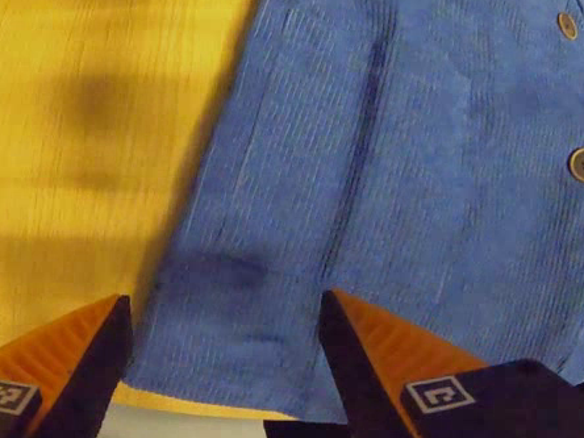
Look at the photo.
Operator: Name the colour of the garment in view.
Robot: Blue
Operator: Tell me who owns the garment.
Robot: Can't tell from the photo
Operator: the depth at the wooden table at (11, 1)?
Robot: 7.2 inches
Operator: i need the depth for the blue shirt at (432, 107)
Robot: 8.2 inches
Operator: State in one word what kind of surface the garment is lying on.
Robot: Table
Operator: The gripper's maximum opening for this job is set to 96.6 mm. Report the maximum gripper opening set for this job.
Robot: 96.6 mm
